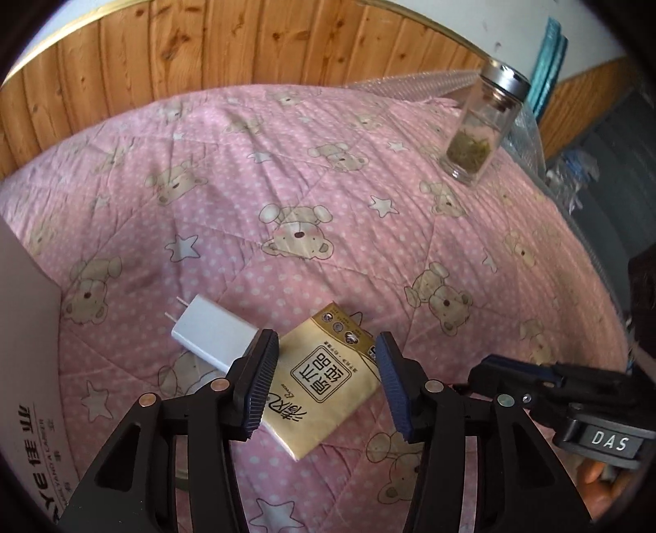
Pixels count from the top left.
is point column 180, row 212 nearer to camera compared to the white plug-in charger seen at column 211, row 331 no
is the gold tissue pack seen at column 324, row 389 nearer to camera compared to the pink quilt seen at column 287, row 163 yes
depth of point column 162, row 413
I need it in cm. I'd say 6.1 cm.
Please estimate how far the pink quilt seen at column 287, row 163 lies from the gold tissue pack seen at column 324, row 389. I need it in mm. Somewhere around 210 mm.
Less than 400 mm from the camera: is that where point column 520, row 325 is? yes
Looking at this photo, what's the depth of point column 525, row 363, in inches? The depth is 4.5 in.
